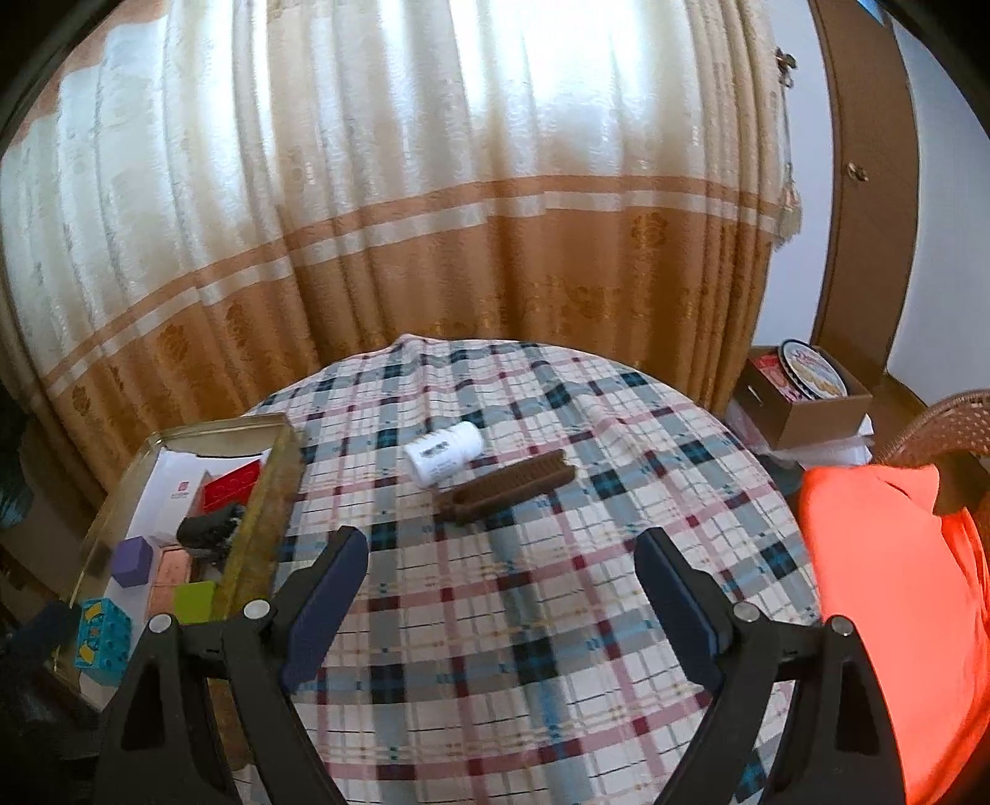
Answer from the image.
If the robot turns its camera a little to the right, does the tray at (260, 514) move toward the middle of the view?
no
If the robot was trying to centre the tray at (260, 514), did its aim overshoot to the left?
no
